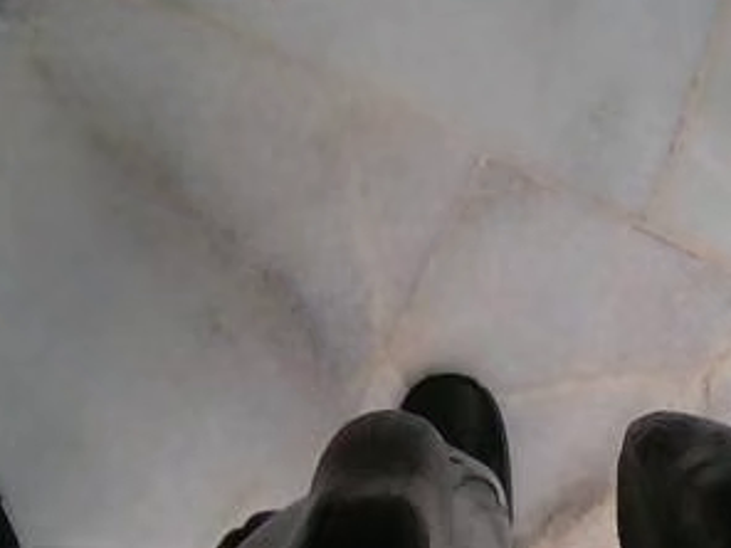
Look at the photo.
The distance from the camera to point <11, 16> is 27.1 inches.
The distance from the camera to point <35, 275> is 26.3 inches.
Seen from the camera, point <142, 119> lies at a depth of 26.4 inches.
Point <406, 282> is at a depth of 25.1 inches.
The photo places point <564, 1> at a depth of 25.4 inches.
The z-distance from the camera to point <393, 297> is 25.1 inches.
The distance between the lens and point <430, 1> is 25.8 inches.
